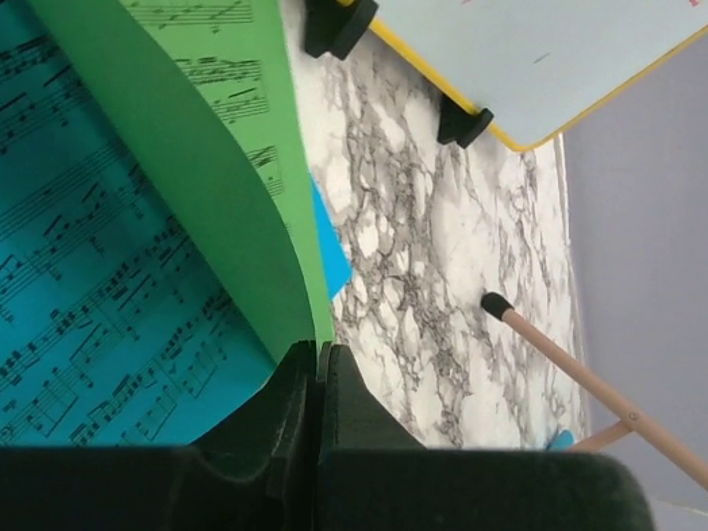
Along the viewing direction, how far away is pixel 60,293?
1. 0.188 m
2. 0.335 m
1
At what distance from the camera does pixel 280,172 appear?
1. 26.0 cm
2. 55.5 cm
1
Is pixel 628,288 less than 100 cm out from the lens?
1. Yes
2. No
1
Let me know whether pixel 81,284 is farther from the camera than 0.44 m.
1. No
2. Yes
1
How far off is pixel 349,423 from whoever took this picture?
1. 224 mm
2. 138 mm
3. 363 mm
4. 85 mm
4
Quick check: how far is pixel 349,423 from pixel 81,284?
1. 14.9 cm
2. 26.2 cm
1
